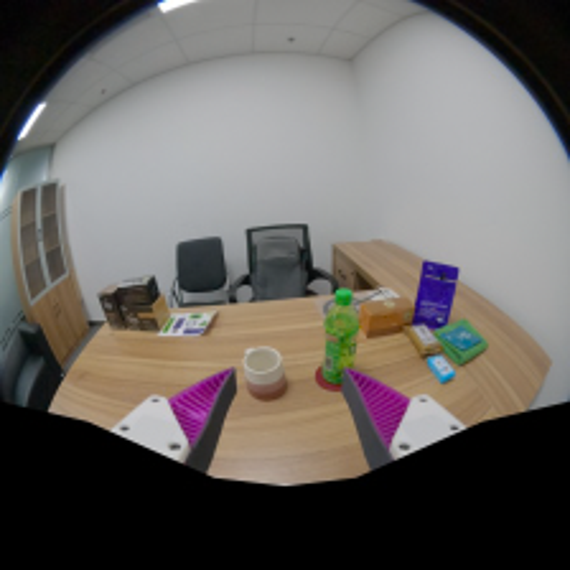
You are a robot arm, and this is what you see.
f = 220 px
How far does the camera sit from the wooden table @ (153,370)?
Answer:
46.2 cm
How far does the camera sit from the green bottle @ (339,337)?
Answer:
37.7 cm
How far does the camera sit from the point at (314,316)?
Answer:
67.3 cm
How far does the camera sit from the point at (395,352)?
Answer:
48.5 cm
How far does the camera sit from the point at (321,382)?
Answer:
42.5 cm
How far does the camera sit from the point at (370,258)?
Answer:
118.2 cm
